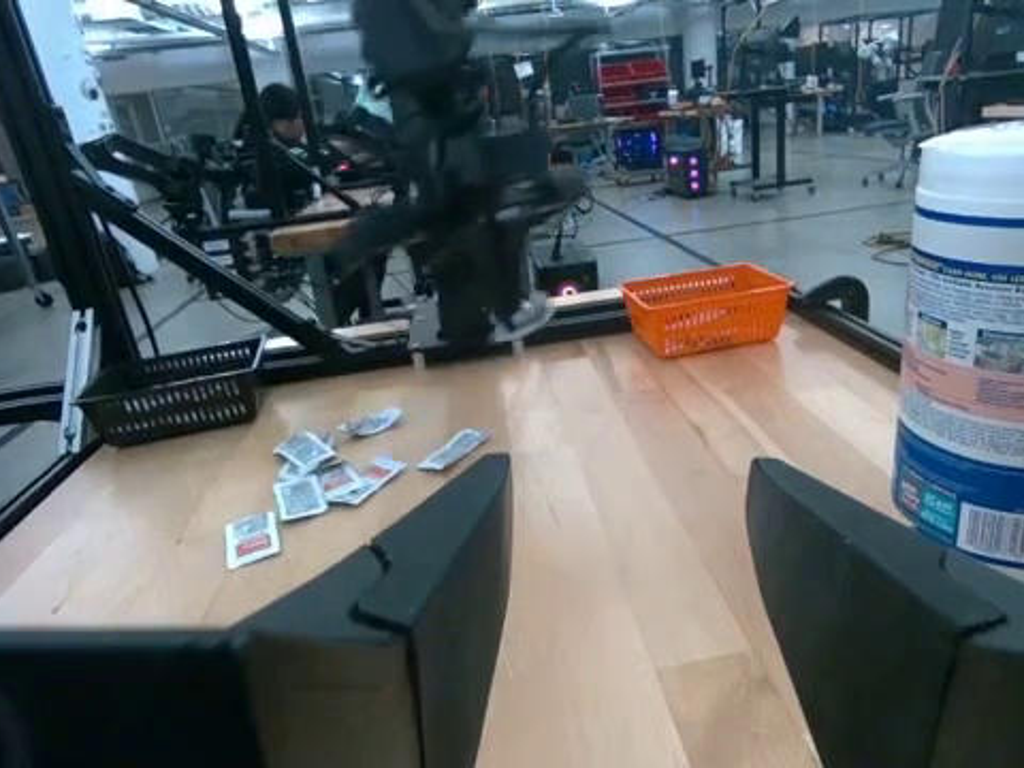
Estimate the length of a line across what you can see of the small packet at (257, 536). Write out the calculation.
Actual size ≈ 3.2 cm
Endpoints: (226, 547), (276, 531)
Apparent size = √((276 − 226)² + (547 − 531)²) = 52 px
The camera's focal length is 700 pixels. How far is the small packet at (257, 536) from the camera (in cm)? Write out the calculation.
Distance = focal length × actual size ÷ apparent size = 700 × 3.2 ÷ 52 = 43.1 cm
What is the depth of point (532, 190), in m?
0.468
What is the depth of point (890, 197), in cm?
389.0
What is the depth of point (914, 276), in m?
0.332
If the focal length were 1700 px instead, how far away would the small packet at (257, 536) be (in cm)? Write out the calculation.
Distance = focal length × actual size ÷ apparent size = 1700 × 3.2 ÷ 52 = 104.6 cm
